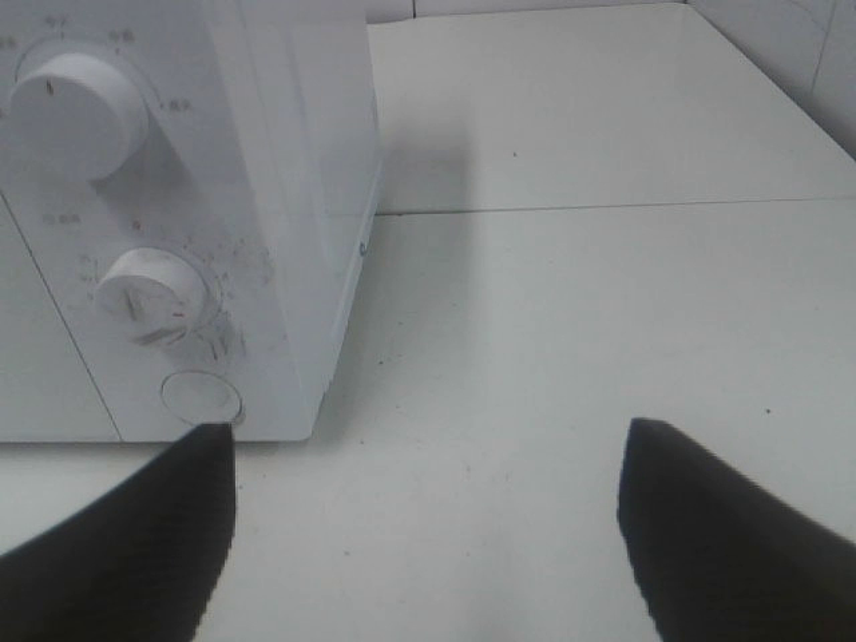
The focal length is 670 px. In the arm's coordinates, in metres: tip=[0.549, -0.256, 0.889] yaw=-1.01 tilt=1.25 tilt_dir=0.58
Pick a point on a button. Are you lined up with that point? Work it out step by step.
Button: at (199, 397)
Where the gripper would land if lowered straight down: below the image
Error right in the image: about -0.105 m
Error up in the image: about 0.132 m
Image right, in the arm's axes = (cos(yaw), sin(yaw)) = (cos(-1.01), sin(-1.01)) = (0.532, -0.847)
Image up, in the arm's axes = (-sin(yaw), cos(yaw)) = (0.847, 0.532)
Move = error right * image right + error up * image up = -0.105 * (0.532, -0.847) + 0.132 * (0.847, 0.532) = (0.056, 0.159) m
New position = tip + move = (0.549, -0.256) + (0.056, 0.159) = (0.605, -0.097) m
Distance to move = sqrt(0.056^2 + 0.159^2) = 0.169 m
Lined up (within 0.02 m)? 0.169 >= 0.02, so no
